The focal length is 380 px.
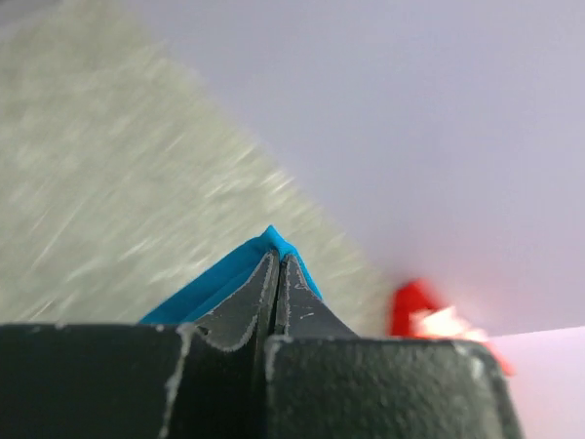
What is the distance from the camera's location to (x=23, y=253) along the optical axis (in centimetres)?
41.8

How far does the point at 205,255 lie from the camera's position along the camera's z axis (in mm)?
603

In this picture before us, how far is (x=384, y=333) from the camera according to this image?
2.951ft

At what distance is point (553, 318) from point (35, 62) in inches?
43.82

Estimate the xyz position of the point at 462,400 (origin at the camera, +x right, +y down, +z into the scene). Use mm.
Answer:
(14, 14, 30)

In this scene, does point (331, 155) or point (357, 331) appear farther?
point (357, 331)

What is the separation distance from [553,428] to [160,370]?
3.393 feet

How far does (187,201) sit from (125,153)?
0.116 meters

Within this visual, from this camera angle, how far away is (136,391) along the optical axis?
0.101 feet

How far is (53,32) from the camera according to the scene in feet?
1.748

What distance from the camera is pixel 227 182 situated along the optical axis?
69.5cm

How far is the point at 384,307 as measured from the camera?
3.102ft

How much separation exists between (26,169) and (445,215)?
682 millimetres

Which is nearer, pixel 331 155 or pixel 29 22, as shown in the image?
pixel 29 22

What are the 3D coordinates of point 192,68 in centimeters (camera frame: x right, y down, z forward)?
(-17.1, -25.8, 65.0)

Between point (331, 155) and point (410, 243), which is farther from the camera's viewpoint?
point (410, 243)

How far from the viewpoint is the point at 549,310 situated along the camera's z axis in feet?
2.835
